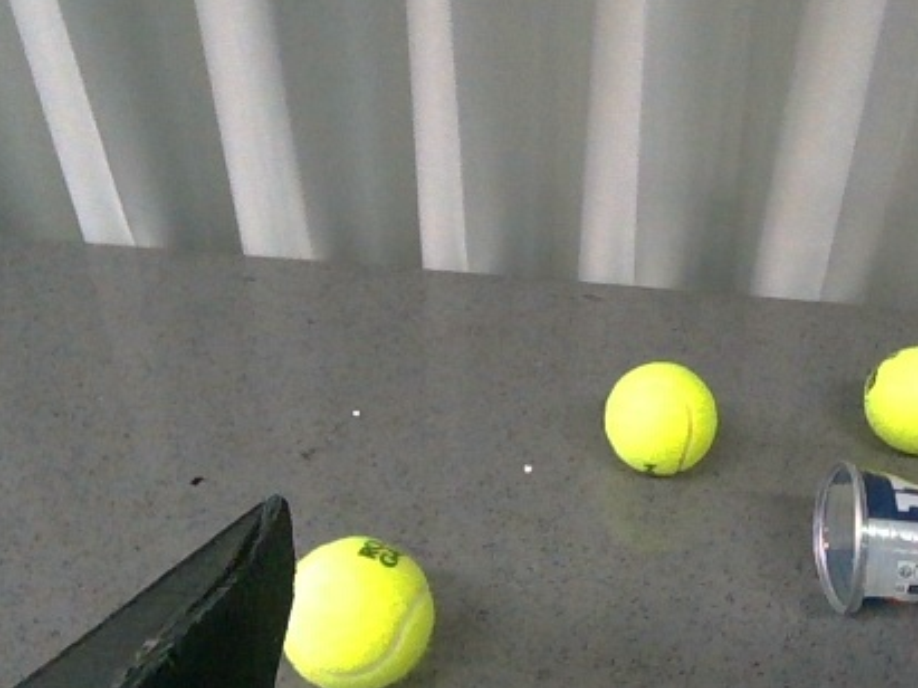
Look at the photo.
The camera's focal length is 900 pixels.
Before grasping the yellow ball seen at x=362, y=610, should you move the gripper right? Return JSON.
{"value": false}
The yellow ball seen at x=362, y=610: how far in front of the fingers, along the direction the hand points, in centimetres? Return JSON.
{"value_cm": 18.6}
